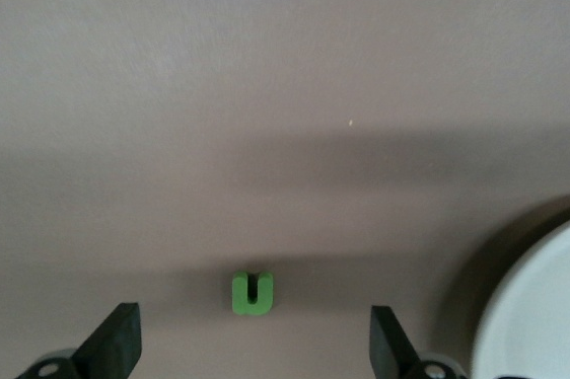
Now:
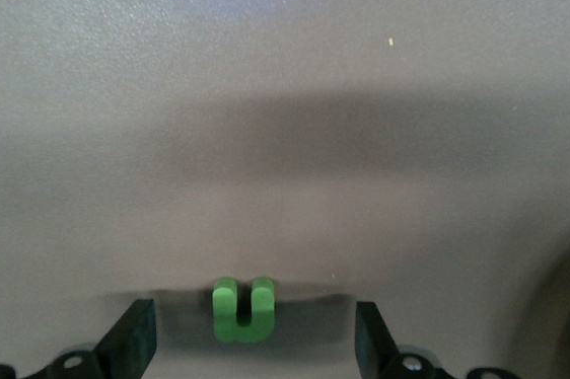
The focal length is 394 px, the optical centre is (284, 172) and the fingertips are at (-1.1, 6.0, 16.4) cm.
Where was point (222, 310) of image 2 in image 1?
[238, 291]
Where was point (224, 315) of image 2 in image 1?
[239, 295]
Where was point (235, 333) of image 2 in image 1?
[246, 308]
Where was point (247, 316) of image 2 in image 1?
[254, 298]
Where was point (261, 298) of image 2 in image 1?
[264, 285]
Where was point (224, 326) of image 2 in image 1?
[239, 303]
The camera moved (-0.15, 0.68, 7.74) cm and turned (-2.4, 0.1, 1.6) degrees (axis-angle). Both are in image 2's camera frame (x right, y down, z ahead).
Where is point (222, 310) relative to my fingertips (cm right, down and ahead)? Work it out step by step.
In image 1: (238, 291)
Lens distortion: small
Corrected for the turn = (238, 291) rotated by (2.4, -0.1, -1.6) degrees = (241, 274)
Shift in y = 274 - 310 = -36 px
Pixels from centre = 274 - 172 = 102 px
Depth = (focal length * move down - pixels from centre * move ahead) / shift = (394 * 0.68 - 102 * 7.74) / (-36) = (267.92 - 789.48) / (-36) = -521.56 / (-36) = 14.5 cm
Right of the camera = (x - centre x) * depth / focal length = (222 - 284) * 14.5 / 394 = -2.3 cm
Down from the camera = (y - centre y) * depth / focal length = (310 - 172) * 14.5 / 394 = 5.1 cm
Offset = (right, down, depth) - fingertips = (-2.3, 5.1, 14.5) - (-1.1, 6.0, 16.4) = (-1.2, -0.9, -1.9) cm
Would the fingertips close on that exact spot? maybe
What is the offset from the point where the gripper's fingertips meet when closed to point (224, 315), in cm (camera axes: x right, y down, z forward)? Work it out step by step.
In image 1: (239, 295)
Lens distortion: small
Corrected for the turn = (239, 295) rotated by (2.4, -0.1, -1.6) degrees = (242, 278)
Shift in y = 278 - 315 = -37 px
Pixels from centre = 278 - 172 = 106 px
Depth = (focal length * move down - pixels from centre * move ahead) / shift = (394 * 0.68 - 106 * 7.74) / (-37) = (267.92 - 820.44) / (-37) = -552.52 / (-37) = 14.9 cm
Right of the camera = (x - centre x) * depth / focal length = (224 - 284) * 14.9 / 394 = -2.3 cm
Down from the camera = (y - centre y) * depth / focal length = (315 - 172) * 14.9 / 394 = 5.4 cm
Offset = (right, down, depth) - fingertips = (-2.3, 5.4, 14.9) - (-1.1, 6.0, 16.4) = (-1.2, -0.6, -1.5) cm
Would the fingertips close on that exact spot? yes
